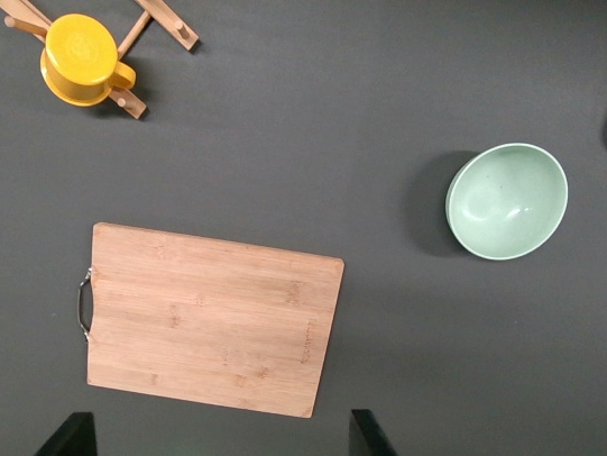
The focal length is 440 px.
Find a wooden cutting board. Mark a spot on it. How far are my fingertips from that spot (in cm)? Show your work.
Where the fingertips would meet: at (224, 439), depth ≈ 16.4 cm
Wooden cutting board: at (207, 320), depth ≈ 59.3 cm
Ahead = object depth − fingertip depth = 59.3 − 16.4 = 42.9 cm
Right of the fingertips ≈ -5.0 cm
Down from the fingertips ≈ 0.1 cm
Distance = √(ahead² + right² + down²) = √(42.9² + (-5.0)² + 0.1²) = 43.2 cm
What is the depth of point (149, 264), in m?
0.576
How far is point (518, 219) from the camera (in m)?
0.533
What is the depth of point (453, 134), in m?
0.530
